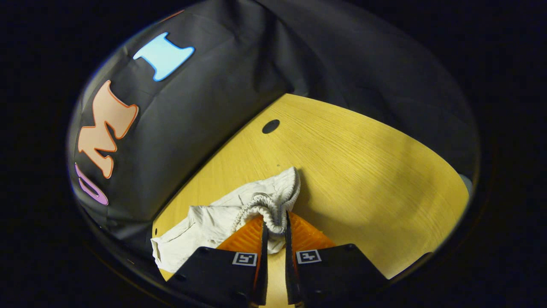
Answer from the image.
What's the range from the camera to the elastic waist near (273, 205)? 132 millimeters
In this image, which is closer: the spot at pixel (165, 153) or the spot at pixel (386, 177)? the spot at pixel (386, 177)
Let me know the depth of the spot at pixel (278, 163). 272 millimeters
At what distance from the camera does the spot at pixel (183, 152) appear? 447 millimeters
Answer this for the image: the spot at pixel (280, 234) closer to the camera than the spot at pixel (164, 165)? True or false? true
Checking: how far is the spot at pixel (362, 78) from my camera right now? 307 millimeters
